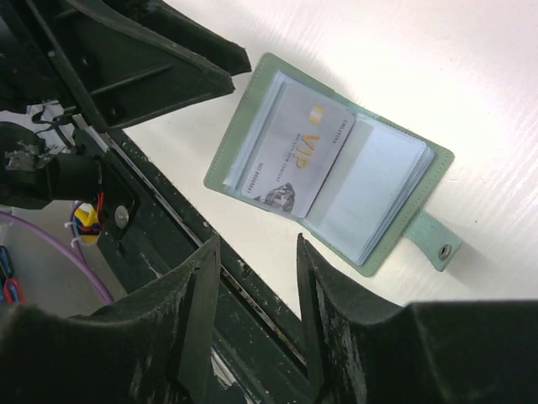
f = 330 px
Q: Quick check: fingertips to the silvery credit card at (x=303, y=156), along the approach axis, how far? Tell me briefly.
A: Roughly 107 mm.
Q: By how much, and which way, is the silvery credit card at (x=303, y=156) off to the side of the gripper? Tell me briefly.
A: Should be 31 mm right.
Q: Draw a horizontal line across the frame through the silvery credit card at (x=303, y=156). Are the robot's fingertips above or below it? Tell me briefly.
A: In the frame, the robot's fingertips are below the silvery credit card at (x=303, y=156).
